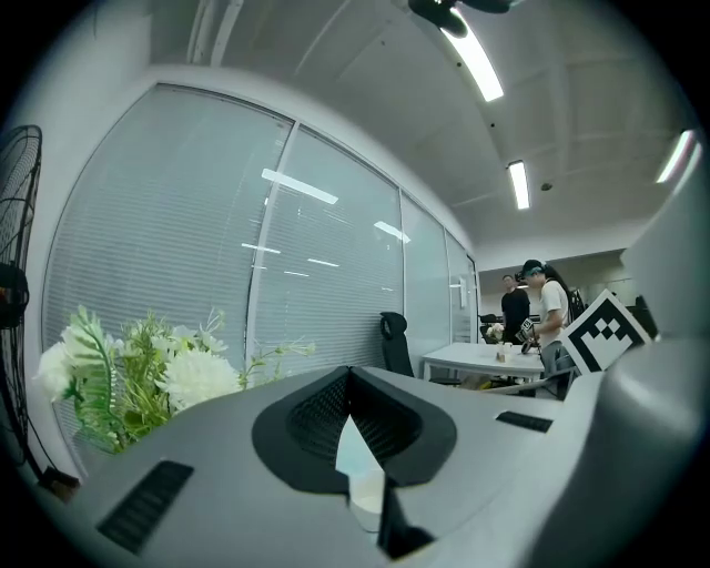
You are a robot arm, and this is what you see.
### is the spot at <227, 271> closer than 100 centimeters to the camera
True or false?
true

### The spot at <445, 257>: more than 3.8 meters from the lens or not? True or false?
false

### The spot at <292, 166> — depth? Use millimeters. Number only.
838

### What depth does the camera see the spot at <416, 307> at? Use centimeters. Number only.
147

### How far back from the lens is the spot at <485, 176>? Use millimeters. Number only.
2351

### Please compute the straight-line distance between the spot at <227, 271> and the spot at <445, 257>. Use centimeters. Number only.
235

